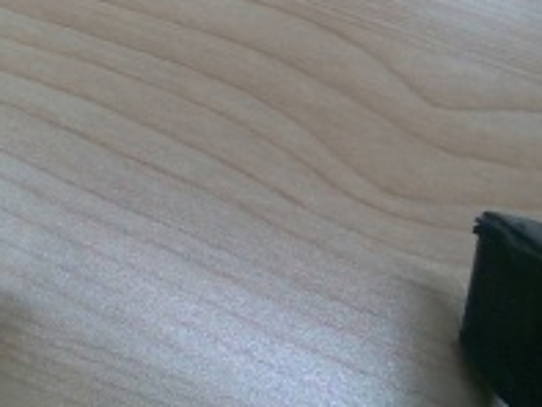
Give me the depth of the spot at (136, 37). 13.1 cm
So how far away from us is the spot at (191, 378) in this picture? 9.7 cm
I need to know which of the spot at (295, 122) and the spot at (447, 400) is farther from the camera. the spot at (295, 122)
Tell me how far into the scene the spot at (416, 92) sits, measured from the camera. 13.3 cm
